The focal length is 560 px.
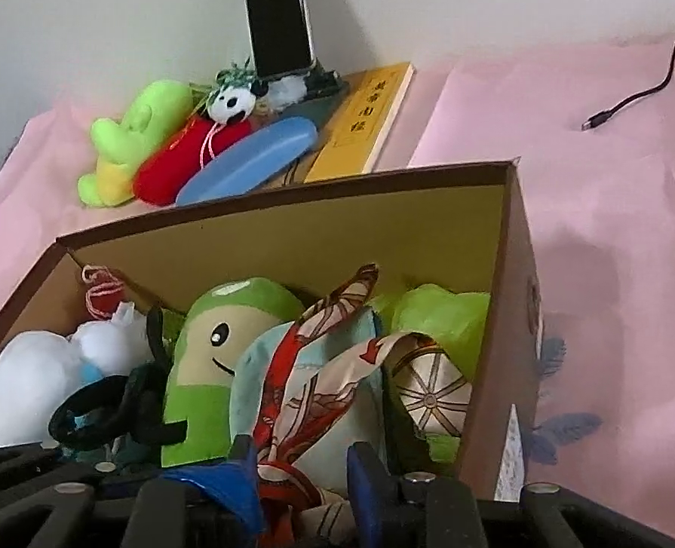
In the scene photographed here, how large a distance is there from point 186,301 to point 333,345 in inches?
6.79

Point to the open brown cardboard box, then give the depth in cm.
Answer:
(504, 304), 19.3 cm

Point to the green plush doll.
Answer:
[210,365]

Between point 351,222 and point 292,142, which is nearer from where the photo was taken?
point 351,222

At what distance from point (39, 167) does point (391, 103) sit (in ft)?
1.71

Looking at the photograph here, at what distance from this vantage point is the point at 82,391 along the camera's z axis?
0.896ft

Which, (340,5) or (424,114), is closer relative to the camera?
(424,114)

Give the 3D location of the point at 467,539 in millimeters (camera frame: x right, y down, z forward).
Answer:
(19, 37, 72)

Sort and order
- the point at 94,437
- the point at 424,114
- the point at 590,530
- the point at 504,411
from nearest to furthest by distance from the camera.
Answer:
the point at 590,530 < the point at 504,411 < the point at 94,437 < the point at 424,114

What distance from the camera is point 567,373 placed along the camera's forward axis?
27.7 centimetres

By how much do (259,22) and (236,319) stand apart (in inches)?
15.76

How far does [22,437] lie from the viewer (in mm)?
266

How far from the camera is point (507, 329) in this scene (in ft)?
0.64

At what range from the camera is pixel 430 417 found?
19.7cm

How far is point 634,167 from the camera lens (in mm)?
366

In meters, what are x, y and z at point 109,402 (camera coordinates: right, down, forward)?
(-0.122, 0.068, 0.280)

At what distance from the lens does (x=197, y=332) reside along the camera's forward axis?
0.985 feet

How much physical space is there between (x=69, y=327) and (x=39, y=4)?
581mm

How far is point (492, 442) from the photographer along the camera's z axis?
0.17m

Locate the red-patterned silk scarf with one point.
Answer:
[308, 394]
